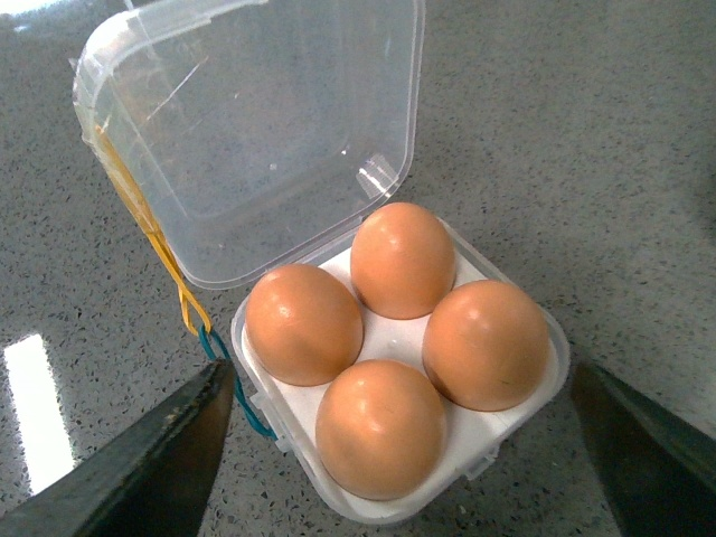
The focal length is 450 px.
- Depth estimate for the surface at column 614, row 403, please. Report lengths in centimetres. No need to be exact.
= 8
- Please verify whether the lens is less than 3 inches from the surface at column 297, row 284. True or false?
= False.
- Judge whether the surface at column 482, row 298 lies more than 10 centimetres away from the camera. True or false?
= True.
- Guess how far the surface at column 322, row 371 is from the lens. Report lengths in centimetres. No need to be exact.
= 16
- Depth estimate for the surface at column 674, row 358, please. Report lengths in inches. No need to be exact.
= 7
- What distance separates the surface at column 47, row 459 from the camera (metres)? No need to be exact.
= 0.19
